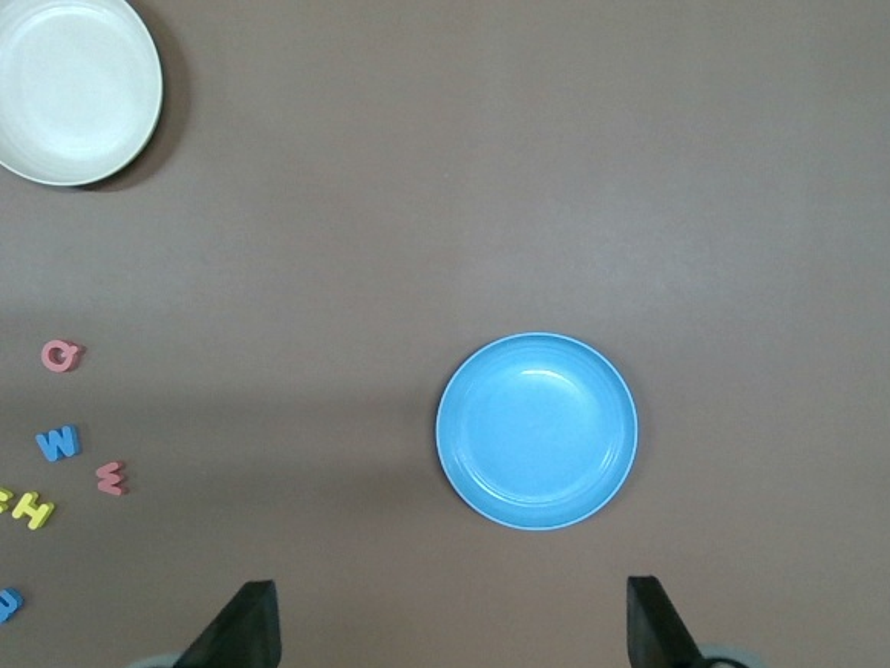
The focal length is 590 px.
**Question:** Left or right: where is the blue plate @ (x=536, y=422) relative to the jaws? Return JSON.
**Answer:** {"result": "right"}

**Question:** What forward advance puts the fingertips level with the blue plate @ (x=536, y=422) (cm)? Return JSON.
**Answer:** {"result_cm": 43.4}

